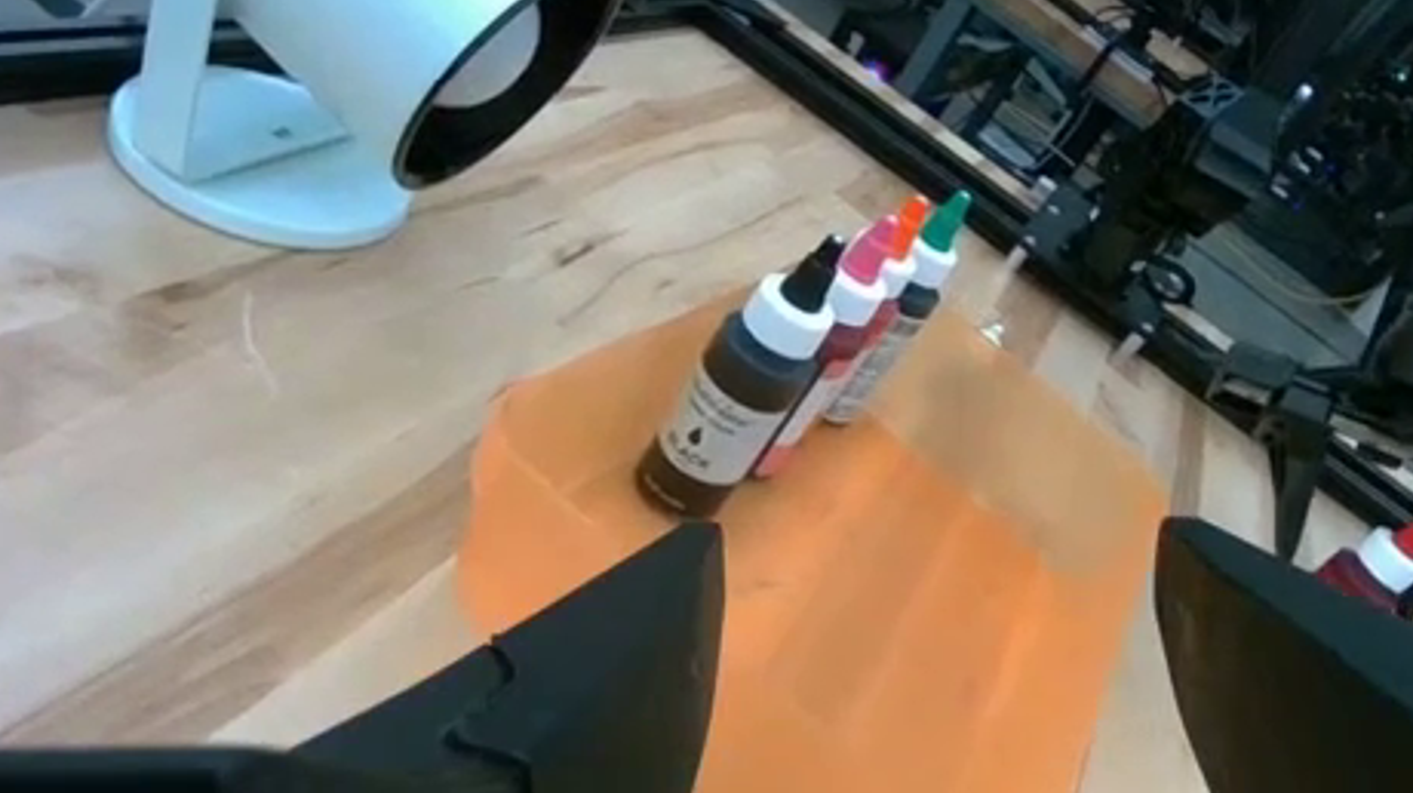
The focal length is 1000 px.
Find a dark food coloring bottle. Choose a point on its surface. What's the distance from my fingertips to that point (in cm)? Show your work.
Where the fingertips would meet: pixel (949, 570), depth ~ 11.0 cm
Dark food coloring bottle: pixel (760, 361), depth ~ 33.2 cm
Forward = object depth - fingertip depth = 33.2 - 11.0 = 22.2 cm
Right of the fingertips ~ -4.3 cm
Down from the fingertips ~ -3.1 cm
Total distance = sqrt(forward**2 + right**2 + down**2) = sqrt(22.2**2 + (-4.3)**2 + (-3.1)**2) = 22.8 cm
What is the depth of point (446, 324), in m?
0.39
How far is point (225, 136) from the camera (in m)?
0.37
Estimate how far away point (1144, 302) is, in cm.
77.7
